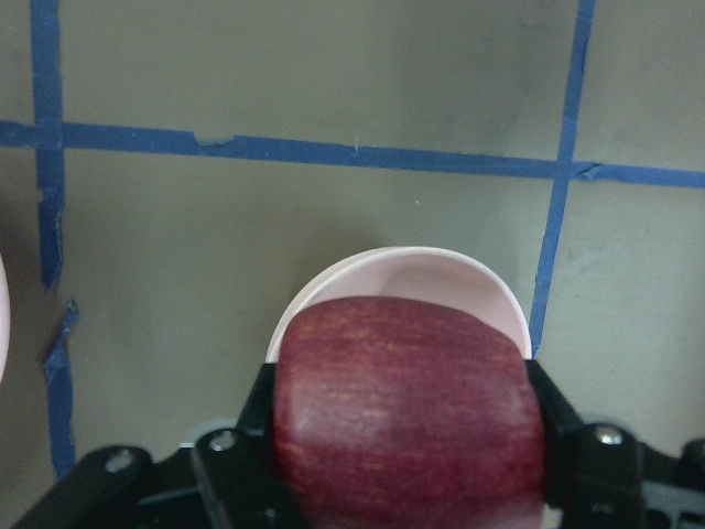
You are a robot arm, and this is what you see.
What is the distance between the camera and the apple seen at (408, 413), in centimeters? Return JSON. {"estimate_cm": 11.7}
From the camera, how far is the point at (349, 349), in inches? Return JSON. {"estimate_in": 5.0}
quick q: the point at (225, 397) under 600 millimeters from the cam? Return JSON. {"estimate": true}
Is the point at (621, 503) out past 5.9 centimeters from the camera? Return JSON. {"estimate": true}
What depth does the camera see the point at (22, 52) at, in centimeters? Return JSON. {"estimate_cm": 19.3}
